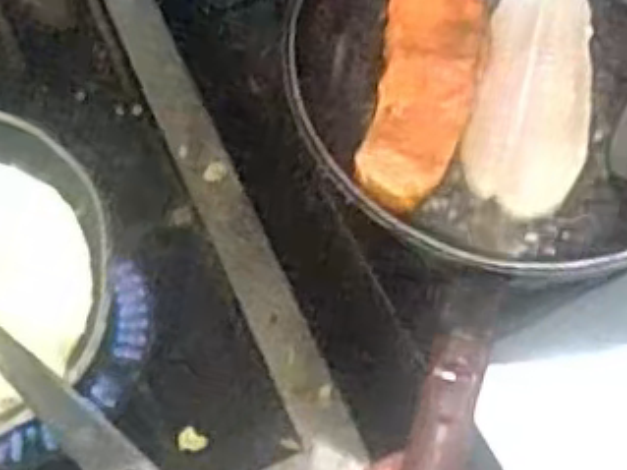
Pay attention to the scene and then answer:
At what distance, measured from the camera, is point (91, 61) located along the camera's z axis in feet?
3.076

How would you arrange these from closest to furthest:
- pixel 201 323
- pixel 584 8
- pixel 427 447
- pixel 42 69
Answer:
pixel 427 447
pixel 584 8
pixel 201 323
pixel 42 69

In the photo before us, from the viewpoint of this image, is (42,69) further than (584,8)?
Yes

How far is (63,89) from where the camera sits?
0.936 m

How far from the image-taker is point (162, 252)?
0.864m

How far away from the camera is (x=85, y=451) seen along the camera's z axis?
70.0 centimetres

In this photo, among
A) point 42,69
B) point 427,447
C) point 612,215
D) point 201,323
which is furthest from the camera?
point 42,69

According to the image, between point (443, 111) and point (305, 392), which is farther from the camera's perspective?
point (305, 392)

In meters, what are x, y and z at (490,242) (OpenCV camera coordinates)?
(0.105, 0.005, 0.686)

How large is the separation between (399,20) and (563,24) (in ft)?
0.356

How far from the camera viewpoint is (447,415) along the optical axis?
550 mm

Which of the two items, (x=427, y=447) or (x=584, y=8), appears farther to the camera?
(x=584, y=8)

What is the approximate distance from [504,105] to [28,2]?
443mm

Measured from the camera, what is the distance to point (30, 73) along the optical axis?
0.946 m

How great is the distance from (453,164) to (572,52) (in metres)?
0.113

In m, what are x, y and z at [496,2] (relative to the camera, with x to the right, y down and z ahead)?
(0.120, -0.153, 0.756)

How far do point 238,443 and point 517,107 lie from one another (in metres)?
0.284

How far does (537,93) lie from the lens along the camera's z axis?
723 mm

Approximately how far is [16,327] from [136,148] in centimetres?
16.3

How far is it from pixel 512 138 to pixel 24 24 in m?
0.452

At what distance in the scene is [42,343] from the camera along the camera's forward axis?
830 millimetres

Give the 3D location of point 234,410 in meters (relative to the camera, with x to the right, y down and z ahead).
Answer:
(-0.052, 0.117, 0.790)

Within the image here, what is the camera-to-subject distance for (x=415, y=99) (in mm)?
706
